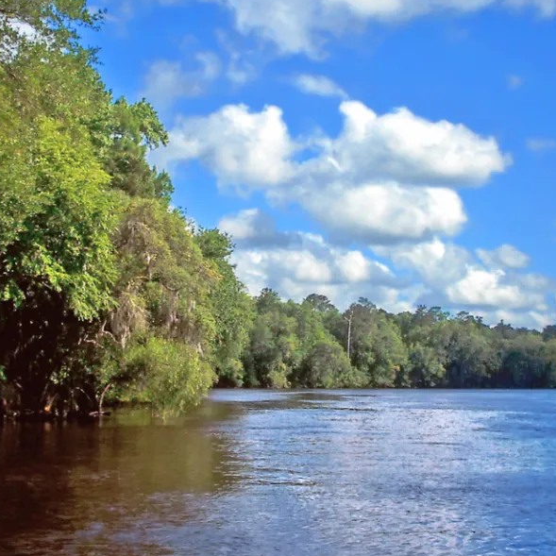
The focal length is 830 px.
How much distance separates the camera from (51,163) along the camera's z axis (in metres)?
23.2

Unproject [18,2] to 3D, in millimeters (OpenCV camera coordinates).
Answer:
(-6628, -7035, 20768)

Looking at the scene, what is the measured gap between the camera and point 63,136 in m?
24.4

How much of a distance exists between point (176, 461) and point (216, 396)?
163 ft

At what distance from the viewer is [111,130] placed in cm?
3969

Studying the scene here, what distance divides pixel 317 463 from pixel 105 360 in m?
13.5

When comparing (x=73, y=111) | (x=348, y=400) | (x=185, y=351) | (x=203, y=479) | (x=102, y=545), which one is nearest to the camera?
(x=102, y=545)

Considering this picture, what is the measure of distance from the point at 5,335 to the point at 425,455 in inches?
678

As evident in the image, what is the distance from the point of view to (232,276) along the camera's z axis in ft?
211

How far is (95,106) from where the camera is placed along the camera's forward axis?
86.0 ft

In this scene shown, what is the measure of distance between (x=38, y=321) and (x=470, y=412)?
30.2 meters

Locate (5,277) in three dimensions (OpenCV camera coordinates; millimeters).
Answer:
(-8201, -28, 24707)

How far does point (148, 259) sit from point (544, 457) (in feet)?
51.4

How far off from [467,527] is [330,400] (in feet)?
181

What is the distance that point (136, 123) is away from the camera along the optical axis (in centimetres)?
4122

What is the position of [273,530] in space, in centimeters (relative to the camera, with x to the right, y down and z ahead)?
(-8, 393, 1297)

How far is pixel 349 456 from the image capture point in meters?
23.9

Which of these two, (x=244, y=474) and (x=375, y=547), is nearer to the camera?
(x=375, y=547)

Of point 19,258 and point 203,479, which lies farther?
point 19,258

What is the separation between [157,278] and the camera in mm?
32942

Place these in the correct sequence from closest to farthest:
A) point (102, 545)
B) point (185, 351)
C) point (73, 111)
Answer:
point (102, 545) < point (73, 111) < point (185, 351)

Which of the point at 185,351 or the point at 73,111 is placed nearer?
the point at 73,111

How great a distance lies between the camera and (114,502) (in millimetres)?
14999
